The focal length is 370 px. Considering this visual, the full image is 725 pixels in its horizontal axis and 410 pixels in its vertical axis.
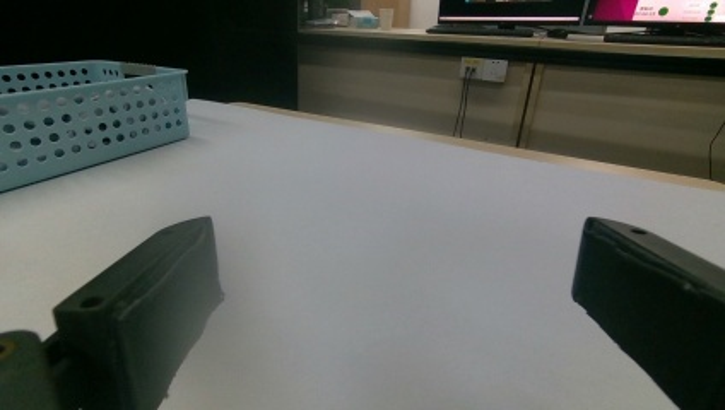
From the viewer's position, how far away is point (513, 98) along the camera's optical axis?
1.40 metres

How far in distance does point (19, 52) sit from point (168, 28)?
35.1 centimetres

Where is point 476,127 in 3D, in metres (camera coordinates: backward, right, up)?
(-1.508, 0.464, 0.315)

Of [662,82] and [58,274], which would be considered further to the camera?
[662,82]

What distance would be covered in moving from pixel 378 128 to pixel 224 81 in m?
0.85

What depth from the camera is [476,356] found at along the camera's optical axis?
18.3 cm

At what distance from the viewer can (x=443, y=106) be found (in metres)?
1.53

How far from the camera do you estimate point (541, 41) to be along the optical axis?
48.43 inches

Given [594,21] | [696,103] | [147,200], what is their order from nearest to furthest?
[147,200] < [696,103] < [594,21]

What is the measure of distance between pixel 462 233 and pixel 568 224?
0.298 feet

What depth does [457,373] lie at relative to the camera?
0.17m

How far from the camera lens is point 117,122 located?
40.0 centimetres

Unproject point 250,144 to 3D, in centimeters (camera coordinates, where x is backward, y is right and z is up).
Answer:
(-46.5, -13.9, 7.5)

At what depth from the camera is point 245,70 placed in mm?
1283

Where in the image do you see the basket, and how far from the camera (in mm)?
[77,120], 364 mm

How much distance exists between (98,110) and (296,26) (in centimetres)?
117.2

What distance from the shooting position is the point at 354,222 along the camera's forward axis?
0.30 metres

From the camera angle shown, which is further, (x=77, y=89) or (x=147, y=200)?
(x=77, y=89)
